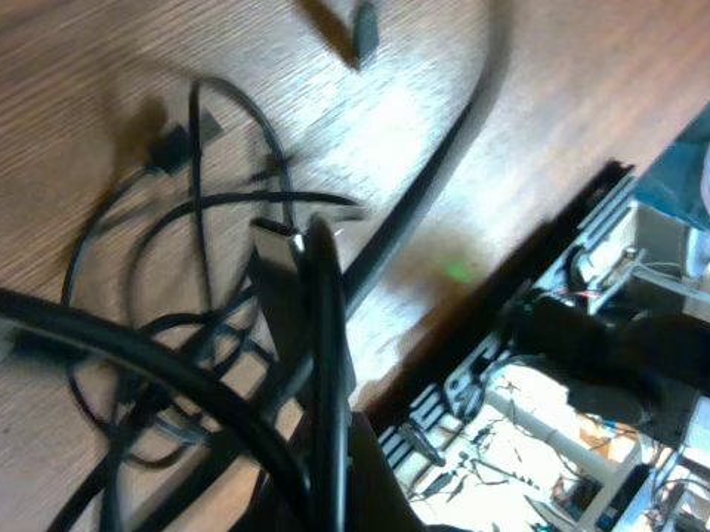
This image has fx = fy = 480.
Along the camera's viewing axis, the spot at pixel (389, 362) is 14in out.
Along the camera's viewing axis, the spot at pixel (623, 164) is 20in out.
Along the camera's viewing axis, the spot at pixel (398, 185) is 12in out.
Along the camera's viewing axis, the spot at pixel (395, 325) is 14in out.
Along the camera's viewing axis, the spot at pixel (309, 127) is 10in out.
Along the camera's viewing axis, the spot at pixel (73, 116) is 7in out.
